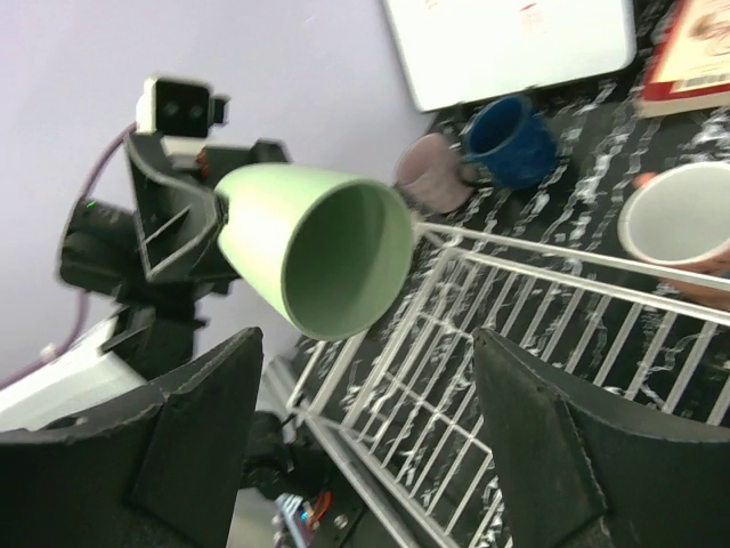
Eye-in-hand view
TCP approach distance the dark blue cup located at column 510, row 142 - 36.7 cm
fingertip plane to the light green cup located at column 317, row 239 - 9.4 cm
